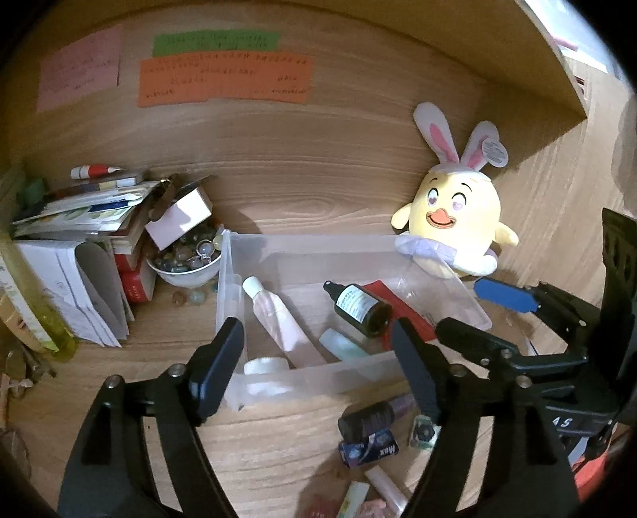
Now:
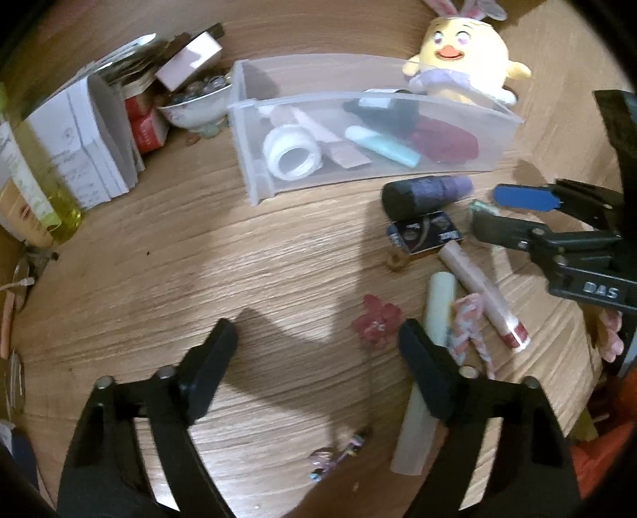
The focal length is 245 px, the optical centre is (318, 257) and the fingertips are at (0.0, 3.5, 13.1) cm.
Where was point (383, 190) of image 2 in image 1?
[340, 418]
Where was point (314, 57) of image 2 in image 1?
[301, 238]
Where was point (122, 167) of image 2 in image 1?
[115, 327]
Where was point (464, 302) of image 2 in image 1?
[367, 508]
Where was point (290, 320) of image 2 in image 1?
[262, 503]
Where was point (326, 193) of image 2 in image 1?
[294, 408]
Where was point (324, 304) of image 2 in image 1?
[285, 496]
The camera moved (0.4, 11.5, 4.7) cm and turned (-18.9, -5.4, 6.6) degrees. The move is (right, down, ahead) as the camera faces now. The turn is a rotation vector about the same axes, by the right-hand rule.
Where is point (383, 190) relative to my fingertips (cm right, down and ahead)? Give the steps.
In image 1: (340, 418)
Lens distortion: too large to triangulate
Depth ≈ 15.4 cm
Right of the camera ≈ 4.4 cm
Down from the camera ≈ -4.5 cm
From the fingertips = (right, down, depth) − fingertips = (4.4, -4.5, 15.4) − (0.0, 3.5, 13.1) = (4.4, -8.0, 2.3) cm
Is that point where the fingertips would close? no
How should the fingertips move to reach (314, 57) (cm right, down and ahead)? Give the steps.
In image 1: (301, 238)
Lens distortion: too large to triangulate
Depth ≈ 20.2 cm
Right of the camera ≈ -0.4 cm
Down from the camera ≈ -22.0 cm
From the fingertips = (right, down, depth) − fingertips = (-0.4, -22.0, 20.2) − (0.0, 3.5, 13.1) = (-0.4, -25.5, 7.1) cm
Is that point where the fingertips would close? no
